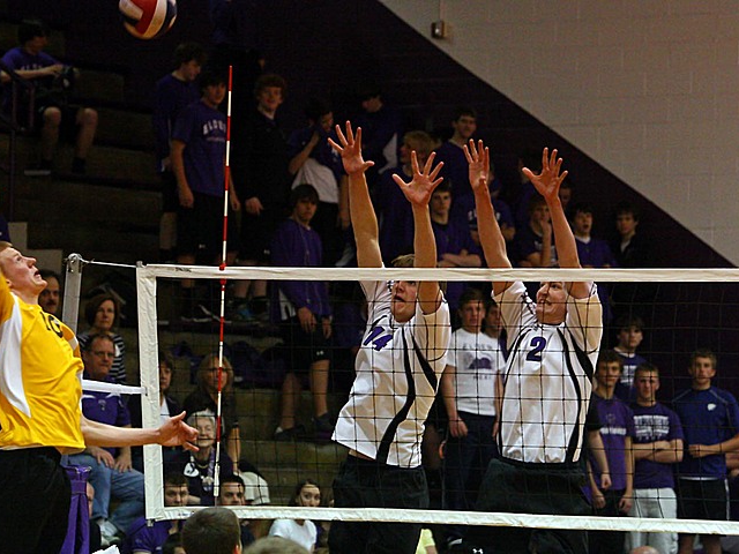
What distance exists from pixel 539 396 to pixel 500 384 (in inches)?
200

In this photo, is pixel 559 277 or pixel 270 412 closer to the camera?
pixel 559 277

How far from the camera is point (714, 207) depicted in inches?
890

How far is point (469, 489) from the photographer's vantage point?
18.5 m

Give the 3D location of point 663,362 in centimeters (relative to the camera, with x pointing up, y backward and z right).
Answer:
(-77, -2256, 263)

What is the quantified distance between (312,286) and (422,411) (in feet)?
26.8

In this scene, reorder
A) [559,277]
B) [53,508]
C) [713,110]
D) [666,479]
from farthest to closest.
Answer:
[713,110] > [666,479] > [559,277] > [53,508]

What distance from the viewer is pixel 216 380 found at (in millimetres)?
18292

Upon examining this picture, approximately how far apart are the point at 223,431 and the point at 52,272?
173 centimetres

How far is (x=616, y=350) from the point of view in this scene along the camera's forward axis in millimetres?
20213

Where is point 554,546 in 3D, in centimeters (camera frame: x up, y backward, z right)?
(-139, -1300, 95)

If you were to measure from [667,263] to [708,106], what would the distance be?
1.47 metres

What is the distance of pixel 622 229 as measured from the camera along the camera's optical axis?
22.5 meters

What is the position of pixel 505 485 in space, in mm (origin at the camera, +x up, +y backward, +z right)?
(-1071, -12971, 697)

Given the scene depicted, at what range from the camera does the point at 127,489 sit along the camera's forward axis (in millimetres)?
17602

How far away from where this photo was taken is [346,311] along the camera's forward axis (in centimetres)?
2209

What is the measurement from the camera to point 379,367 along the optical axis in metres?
13.0

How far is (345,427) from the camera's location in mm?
13076

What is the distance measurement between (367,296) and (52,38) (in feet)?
43.9

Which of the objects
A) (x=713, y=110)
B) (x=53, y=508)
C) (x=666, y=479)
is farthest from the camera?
(x=713, y=110)

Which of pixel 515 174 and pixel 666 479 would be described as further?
pixel 515 174

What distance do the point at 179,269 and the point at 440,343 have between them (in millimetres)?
1489

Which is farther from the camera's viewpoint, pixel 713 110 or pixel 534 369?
pixel 713 110
